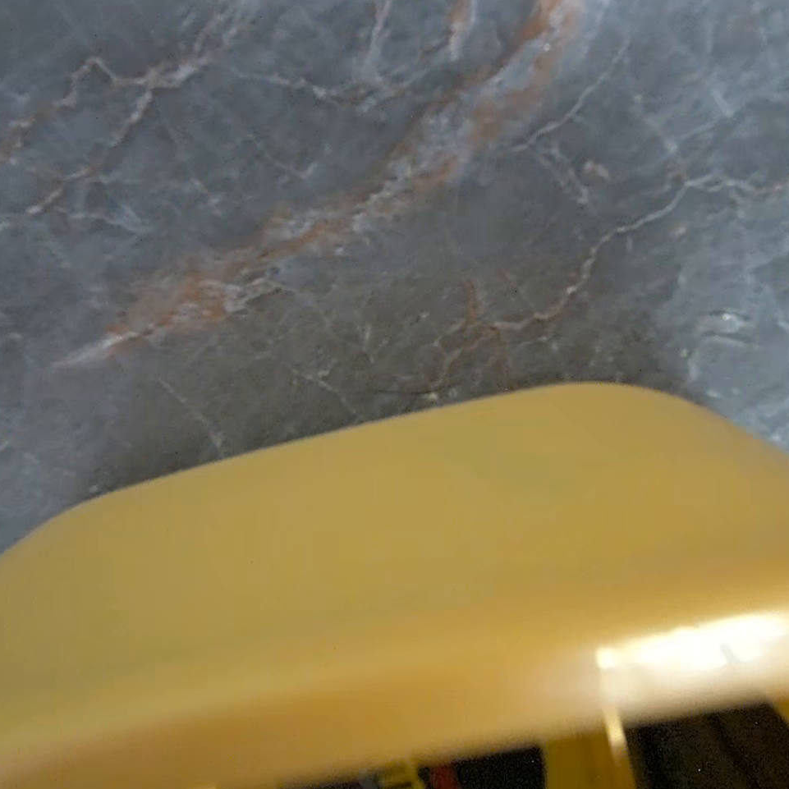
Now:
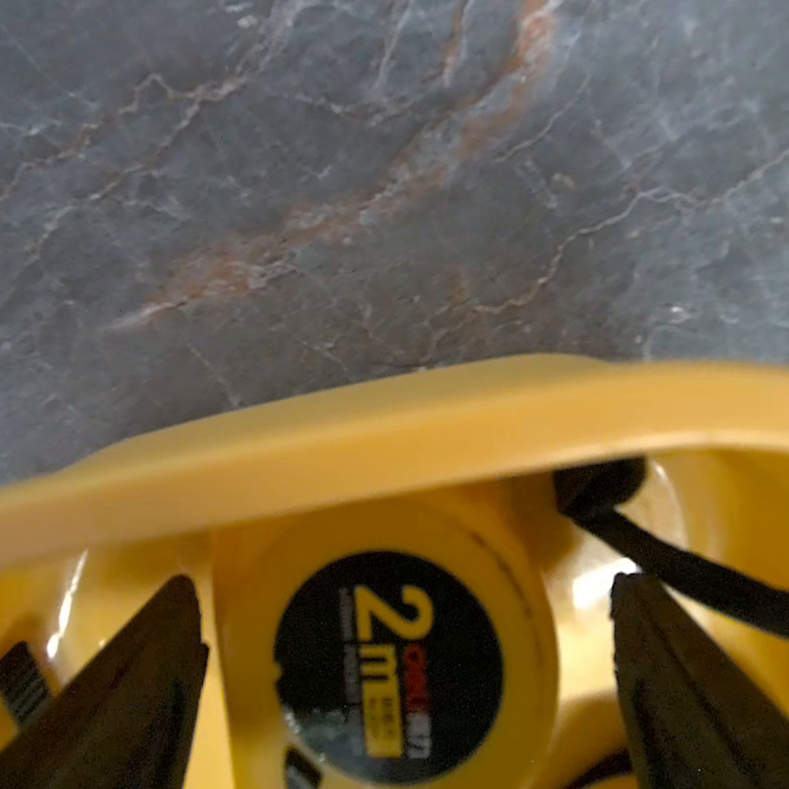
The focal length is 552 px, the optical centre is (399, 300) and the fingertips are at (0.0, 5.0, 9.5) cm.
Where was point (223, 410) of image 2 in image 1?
[204, 455]
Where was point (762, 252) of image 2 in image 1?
out of view
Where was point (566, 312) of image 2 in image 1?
[600, 324]
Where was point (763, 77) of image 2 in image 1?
out of view
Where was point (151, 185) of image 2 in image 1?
[100, 193]
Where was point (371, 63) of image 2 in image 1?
[360, 34]
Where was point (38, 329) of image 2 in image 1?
out of view
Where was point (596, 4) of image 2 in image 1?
out of view
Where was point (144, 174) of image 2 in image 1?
[90, 181]
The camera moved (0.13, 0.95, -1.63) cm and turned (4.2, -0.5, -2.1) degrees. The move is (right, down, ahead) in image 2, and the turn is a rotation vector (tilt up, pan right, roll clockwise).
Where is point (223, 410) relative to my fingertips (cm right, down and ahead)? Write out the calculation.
In image 1: (204, 455)
Lens distortion: small
With the camera's turn undone = (204, 455) rotated by (-4.2, 0.5, 2.1) degrees = (199, 492)
Shift in y = 492 - 410 = 82 px
Pixels from centre = 492 - 300 = 192 px
Depth = (focal length · move down - pixels from centre · move ahead) / shift = (552 · 0.95 - 192 · (-1.63)) / 82 = (524.4 - (-312.96)) / 82 = 837.36 / 82 = 10.2 cm
Right of the camera = (x - centre x) · depth / focal length = (223 - 399) · 10.2 / 552 = -3.3 cm
Down from the camera = (y - centre y) · depth / focal length = (410 - 300) · 10.2 / 552 = 2.0 cm
From the fingertips = (right, down, depth) - fingertips = (-3.3, 2.0, 10.2) - (0.0, 5.0, 9.5) = (-3.3, -3.0, 0.7) cm
Is that point where the fingertips would close? no
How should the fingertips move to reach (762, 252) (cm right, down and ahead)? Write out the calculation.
In image 1: out of view, so can't triangulate
Depth ≈ 10.3 cm
Right of the camera = (x - centre x) · depth / focal length = (762 - 399) · 10.3 / 552 = 6.8 cm
Down from the camera = (y - centre y) · depth / focal length = (252 - 300) · 10.3 / 552 = -0.9 cm
From the fingertips = (right, down, depth) - fingertips = (6.8, -0.9, 10.3) - (0.0, 5.0, 9.5) = (6.8, -5.9, 0.8) cm
Is that point where the fingertips would close? no
